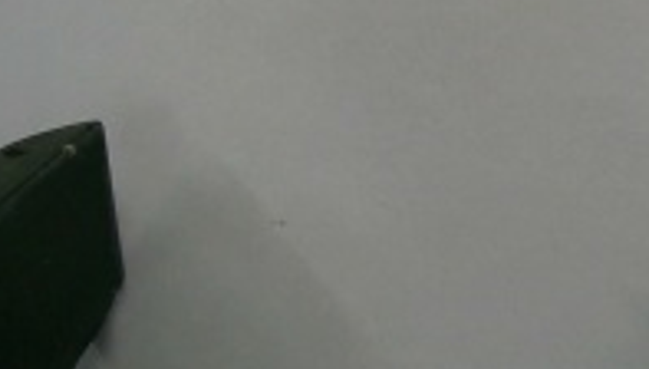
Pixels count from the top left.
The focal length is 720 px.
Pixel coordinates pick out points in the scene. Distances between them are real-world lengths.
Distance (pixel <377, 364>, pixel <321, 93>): 39 mm.
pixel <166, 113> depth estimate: 109 mm.
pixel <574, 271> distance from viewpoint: 94 mm.
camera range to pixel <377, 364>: 94 mm.
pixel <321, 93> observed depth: 107 mm.
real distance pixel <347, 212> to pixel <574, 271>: 32 mm.
